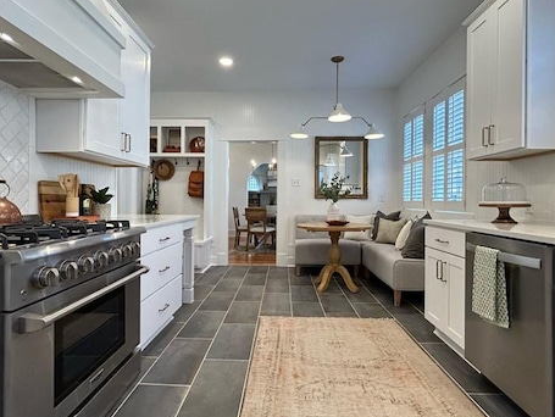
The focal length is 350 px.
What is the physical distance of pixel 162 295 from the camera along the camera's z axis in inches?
101

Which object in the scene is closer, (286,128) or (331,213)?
(331,213)

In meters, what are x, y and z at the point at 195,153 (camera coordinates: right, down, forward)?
(-1.28, -0.87, 5.39)

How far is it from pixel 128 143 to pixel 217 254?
3173 millimetres

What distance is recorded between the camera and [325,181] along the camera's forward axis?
5.66 metres

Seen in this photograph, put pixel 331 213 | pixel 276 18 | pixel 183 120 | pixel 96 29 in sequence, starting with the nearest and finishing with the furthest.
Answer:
1. pixel 96 29
2. pixel 276 18
3. pixel 331 213
4. pixel 183 120

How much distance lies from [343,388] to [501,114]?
6.59 ft

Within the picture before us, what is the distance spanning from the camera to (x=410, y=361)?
7.40 ft

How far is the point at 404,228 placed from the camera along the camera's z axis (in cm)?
422

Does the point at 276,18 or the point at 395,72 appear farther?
the point at 395,72

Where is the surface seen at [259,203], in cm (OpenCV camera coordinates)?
(-56, -18, 1044)

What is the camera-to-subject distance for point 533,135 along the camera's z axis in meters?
2.13

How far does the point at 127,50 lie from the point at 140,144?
0.75m

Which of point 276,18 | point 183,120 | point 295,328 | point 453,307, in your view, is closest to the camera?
point 453,307

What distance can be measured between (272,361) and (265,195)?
829 centimetres

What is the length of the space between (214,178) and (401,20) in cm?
340

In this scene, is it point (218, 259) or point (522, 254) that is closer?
point (522, 254)

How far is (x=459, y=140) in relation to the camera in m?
3.67

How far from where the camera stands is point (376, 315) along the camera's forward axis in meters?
3.22

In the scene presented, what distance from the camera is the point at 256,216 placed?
7.28m

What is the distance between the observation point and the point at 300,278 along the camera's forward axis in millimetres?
4770

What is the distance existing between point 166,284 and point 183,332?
1.33 ft

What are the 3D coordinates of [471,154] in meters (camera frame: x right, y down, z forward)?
(1.50, -0.42, 2.72)
